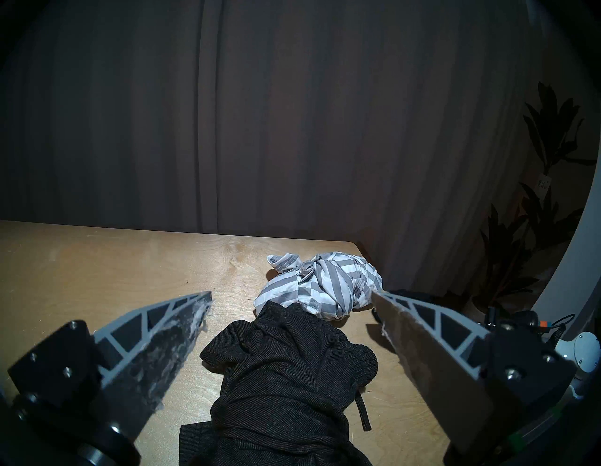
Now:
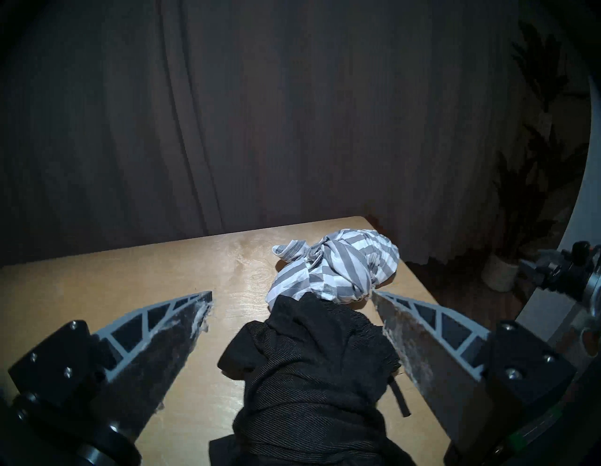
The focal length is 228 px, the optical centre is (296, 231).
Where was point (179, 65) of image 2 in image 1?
[209, 66]
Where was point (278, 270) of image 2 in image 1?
[269, 278]
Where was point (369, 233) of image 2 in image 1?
[358, 259]
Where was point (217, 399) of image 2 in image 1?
[194, 388]
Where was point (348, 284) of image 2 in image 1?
[333, 302]
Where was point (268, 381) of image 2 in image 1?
[252, 374]
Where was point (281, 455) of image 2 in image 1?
[256, 440]
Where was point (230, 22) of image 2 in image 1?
[265, 37]
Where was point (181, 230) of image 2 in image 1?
[176, 222]
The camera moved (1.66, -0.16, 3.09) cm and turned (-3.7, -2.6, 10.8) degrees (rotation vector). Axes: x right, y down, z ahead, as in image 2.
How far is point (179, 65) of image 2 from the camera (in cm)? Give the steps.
Match in image 1: (209, 66)
Lens distortion: too large to triangulate
Estimated depth ≈ 73.4 cm
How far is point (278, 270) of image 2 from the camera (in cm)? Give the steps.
Match in image 1: (269, 278)
Lens distortion: small
Without the rotation = (269, 278) rotated by (3.7, 2.6, -10.8) degrees = (287, 266)
Parallax in x = 287 − 278 = 9 px, too small to triangulate
Estimated depth ≈ 45.8 cm
